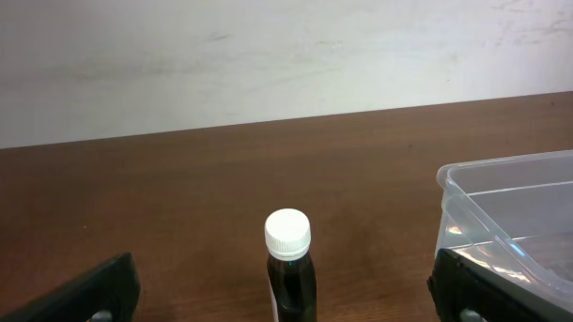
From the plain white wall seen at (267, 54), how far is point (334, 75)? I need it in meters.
0.138 m.

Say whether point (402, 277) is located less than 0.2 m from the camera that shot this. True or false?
False.

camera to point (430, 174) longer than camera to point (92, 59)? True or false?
False.

